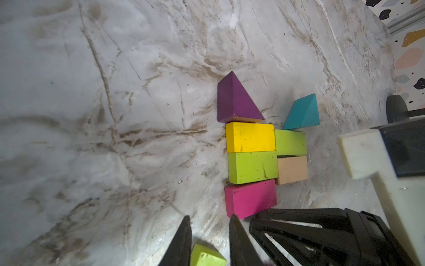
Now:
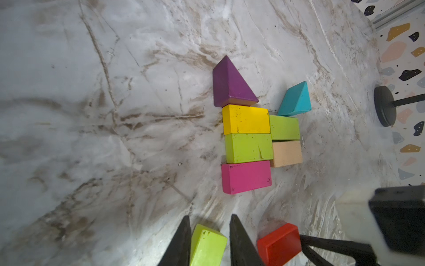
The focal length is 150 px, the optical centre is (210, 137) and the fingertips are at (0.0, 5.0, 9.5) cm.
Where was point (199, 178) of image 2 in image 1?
[199, 196]
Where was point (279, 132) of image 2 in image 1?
[284, 147]
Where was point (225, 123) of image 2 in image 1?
[228, 140]
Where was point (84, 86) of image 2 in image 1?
[83, 102]
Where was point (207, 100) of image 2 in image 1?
[211, 114]
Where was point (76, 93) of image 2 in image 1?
[75, 110]
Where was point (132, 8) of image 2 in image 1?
[136, 19]
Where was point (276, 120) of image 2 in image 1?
[282, 135]
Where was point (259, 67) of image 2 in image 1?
[266, 78]
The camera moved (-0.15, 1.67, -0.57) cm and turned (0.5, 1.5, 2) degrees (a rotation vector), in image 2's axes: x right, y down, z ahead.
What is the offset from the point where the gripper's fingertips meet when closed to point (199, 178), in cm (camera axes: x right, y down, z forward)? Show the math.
Match in image 1: (199, 196)
Lens distortion: small
Corrected for the turn = (199, 196) rotated by (-0.5, -1.5, -2) degrees = (197, 198)
Shift in y = 198 - 178 = 20 px
Pixels from centre = 198 - 137 = 61 px
Depth = (focal length × move down - pixels from centre × move ahead) / shift = (150 × 1.67 - 61 × (-0.57)) / 20 = (250.5 - (-34.77)) / 20 = 285.27 / 20 = 14.3 cm
Right of the camera ≈ -1.0 cm
Down from the camera ≈ 3.6 cm
From the fingertips = (right, down, depth) - fingertips = (-1.0, 3.6, 14.3) - (0.0, 5.0, 9.5) = (-1.0, -1.4, 4.8) cm
Would the fingertips close on that exact spot? no
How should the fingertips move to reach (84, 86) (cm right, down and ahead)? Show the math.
Match in image 1: (83, 102)
Lens distortion: small
Corrected for the turn = (83, 102) rotated by (-0.5, -1.5, -2) degrees = (75, 107)
Shift in y = 107 - 86 = 21 px
Pixels from centre = 107 - 137 = -30 px
Depth = (focal length × move down - pixels from centre × move ahead) / shift = (150 × 1.67 - (-30) × (-0.57)) / 21 = (250.5 - 17.1) / 21 = 233.4 / 21 = 11.1 cm
Right of the camera ≈ -9.3 cm
Down from the camera ≈ -3.6 cm
From the fingertips = (right, down, depth) - fingertips = (-9.3, -3.6, 11.1) - (0.0, 5.0, 9.5) = (-9.3, -8.6, 1.6) cm
Would the fingertips close on that exact spot? no
